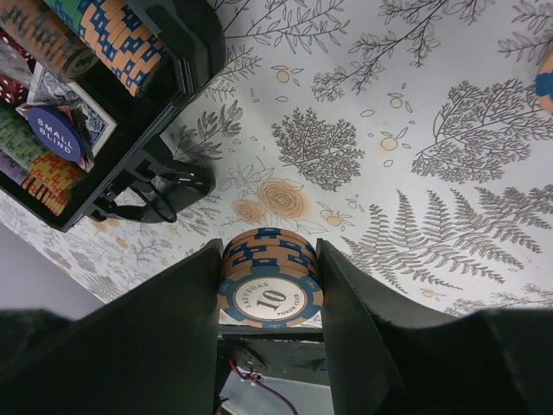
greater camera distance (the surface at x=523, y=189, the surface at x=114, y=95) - the surface at x=114, y=95
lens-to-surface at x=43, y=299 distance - 26.7 in
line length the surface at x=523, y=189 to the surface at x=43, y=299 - 31.6 in
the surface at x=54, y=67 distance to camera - 7.6 in
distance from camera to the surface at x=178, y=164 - 9.4 in
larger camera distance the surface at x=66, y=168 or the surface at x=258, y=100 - the surface at x=66, y=168
